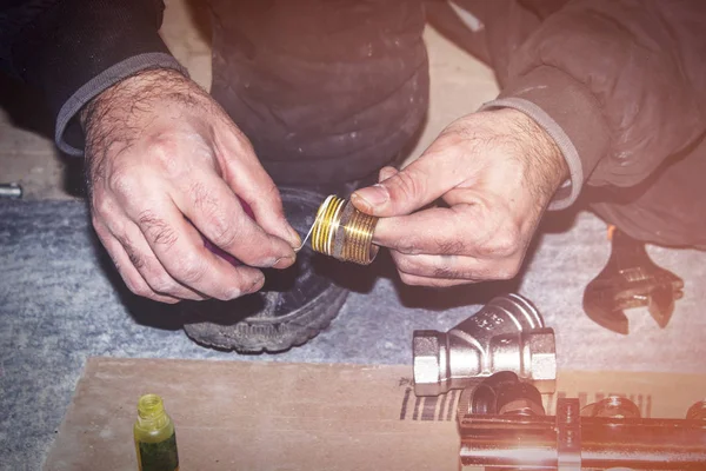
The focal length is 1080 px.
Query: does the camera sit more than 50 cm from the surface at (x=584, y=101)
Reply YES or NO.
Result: YES
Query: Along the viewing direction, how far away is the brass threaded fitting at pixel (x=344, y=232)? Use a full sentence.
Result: The picture puts the brass threaded fitting at pixel (x=344, y=232) at a depth of 60.7 cm.
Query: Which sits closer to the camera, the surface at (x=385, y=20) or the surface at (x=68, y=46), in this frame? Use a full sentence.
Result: Of the surface at (x=68, y=46) and the surface at (x=385, y=20), the one nearer the lens is the surface at (x=68, y=46).
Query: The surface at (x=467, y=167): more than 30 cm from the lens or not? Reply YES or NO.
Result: YES
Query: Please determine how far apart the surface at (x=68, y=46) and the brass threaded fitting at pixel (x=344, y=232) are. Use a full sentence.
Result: The surface at (x=68, y=46) and the brass threaded fitting at pixel (x=344, y=232) are 21.1 cm apart.
